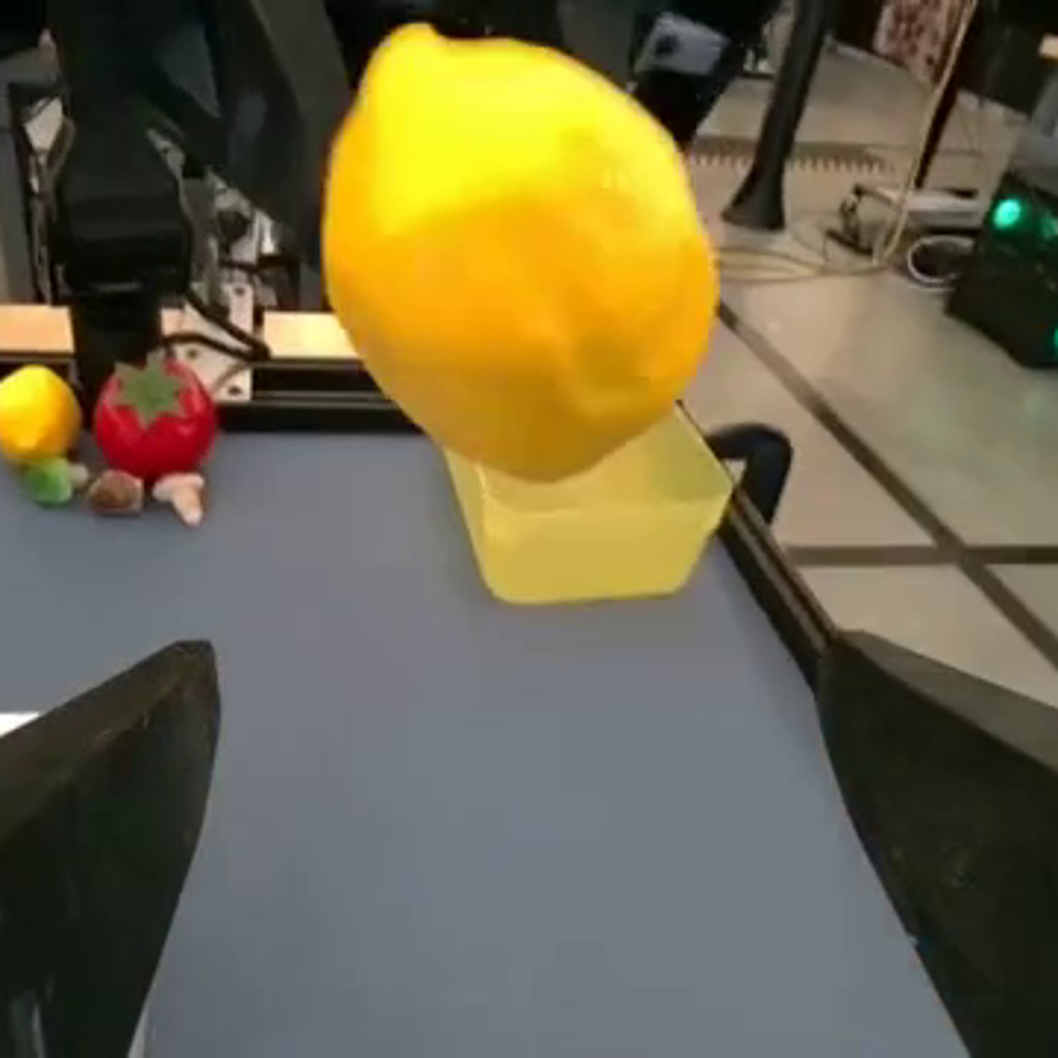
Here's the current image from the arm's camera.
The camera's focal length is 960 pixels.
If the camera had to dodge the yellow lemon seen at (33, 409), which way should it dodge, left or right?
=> Right
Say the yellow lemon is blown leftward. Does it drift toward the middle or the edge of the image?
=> The edge
